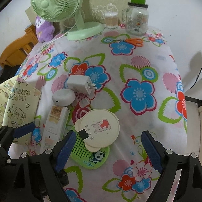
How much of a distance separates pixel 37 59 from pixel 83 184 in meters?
0.481

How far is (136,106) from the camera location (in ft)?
0.603

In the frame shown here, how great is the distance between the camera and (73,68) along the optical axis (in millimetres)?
256

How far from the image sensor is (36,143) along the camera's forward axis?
18.5 cm

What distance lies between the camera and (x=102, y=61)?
0.248 meters

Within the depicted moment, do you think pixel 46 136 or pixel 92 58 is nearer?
pixel 46 136

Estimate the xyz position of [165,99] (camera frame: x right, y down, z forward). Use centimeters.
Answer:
(14.4, -0.5, 17.8)

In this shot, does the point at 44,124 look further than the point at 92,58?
No

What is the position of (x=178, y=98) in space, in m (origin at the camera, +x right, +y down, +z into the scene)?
(0.185, -0.010, 0.172)

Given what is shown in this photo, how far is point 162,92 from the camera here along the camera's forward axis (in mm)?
185

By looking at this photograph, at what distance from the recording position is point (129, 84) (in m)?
0.205

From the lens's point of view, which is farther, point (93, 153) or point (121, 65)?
point (121, 65)

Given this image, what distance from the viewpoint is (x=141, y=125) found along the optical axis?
16.7cm

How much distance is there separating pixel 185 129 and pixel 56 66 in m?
0.396

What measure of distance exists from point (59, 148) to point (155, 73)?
0.248 metres

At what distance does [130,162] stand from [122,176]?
33mm

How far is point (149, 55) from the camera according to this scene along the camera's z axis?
23.7cm

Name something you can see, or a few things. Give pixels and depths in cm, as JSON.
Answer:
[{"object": "cream bear-shaped disc", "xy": [99, 126], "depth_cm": 16.6}, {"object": "small black block", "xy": [83, 133], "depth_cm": 16.1}]
